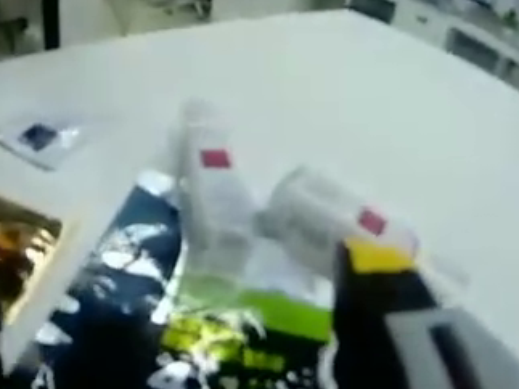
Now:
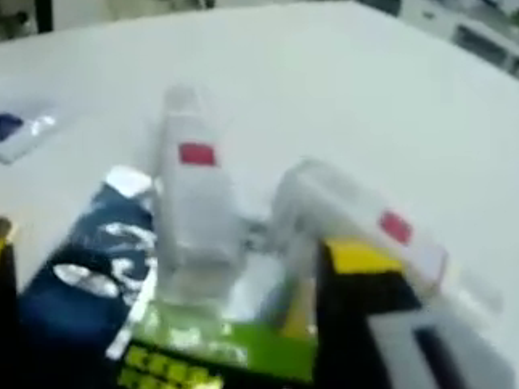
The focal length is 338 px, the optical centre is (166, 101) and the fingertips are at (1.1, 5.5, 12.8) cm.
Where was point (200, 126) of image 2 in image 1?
[215, 134]
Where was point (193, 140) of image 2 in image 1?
[211, 147]
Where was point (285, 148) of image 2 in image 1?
[284, 153]
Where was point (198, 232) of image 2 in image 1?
[220, 221]
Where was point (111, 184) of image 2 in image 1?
[142, 185]
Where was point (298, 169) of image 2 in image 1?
[289, 178]
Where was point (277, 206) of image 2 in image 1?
[273, 205]
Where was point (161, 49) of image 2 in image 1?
[172, 62]
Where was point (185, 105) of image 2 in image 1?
[202, 117]
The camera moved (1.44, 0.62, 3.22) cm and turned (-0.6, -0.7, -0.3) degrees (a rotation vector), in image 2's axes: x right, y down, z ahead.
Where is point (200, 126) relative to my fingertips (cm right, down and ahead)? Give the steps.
In image 1: (215, 134)
Lens distortion: small
Without the rotation = (215, 134) rotated by (0.6, 0.7, 0.3) degrees = (219, 131)
Disparity in x = 219 - 200 = 19 px
Pixels from centre = 219 - 166 = 53 px
Depth = (focal length × move right - pixels from centre × move ahead) / disparity = (338 × 1.44 - 53 × 3.22) / 19 = (486.72 - 170.66) / 19 = 316.06 / 19 = 16.6 cm
Right of the camera = (x - centre x) × depth / focal length = (200 - 166) × 16.6 / 338 = 1.7 cm
Down from the camera = (y - centre y) × depth / focal length = (126 - 101) × 16.6 / 338 = 1.2 cm
From the fingertips = (right, down, depth) - fingertips = (1.7, 1.2, 16.6) - (1.1, 5.5, 12.8) = (0.6, -4.3, 3.8) cm
Between the fingers? no
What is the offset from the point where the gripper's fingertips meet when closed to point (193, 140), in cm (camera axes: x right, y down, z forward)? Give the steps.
In image 1: (211, 147)
Lens distortion: small
Without the rotation = (211, 147) rotated by (0.6, 0.7, 0.3) degrees = (215, 144)
Disparity in x = 215 - 193 = 22 px
Pixels from centre = 215 - 166 = 49 px
Depth = (focal length × move right - pixels from centre × move ahead) / disparity = (338 × 1.44 - 49 × 3.22) / 22 = (486.72 - 157.78) / 22 = 328.94 / 22 = 15.0 cm
Right of the camera = (x - centre x) × depth / focal length = (193 - 166) × 15.0 / 338 = 1.2 cm
Down from the camera = (y - centre y) × depth / focal length = (140 - 101) × 15.0 / 338 = 1.7 cm
From the fingertips = (right, down, depth) - fingertips = (1.2, 1.7, 15.0) - (1.1, 5.5, 12.8) = (0.1, -3.8, 2.2) cm
Between the fingers? no
